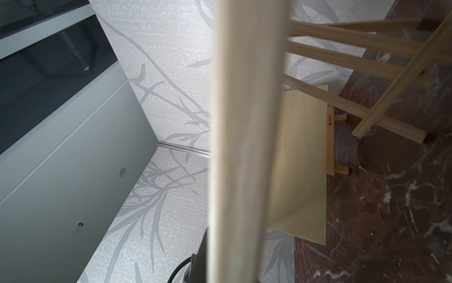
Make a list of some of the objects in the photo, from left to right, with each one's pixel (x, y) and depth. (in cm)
1. wooden board: [297, 199]; 45.0 cm
2. small wooden easel: [332, 168]; 42.2 cm

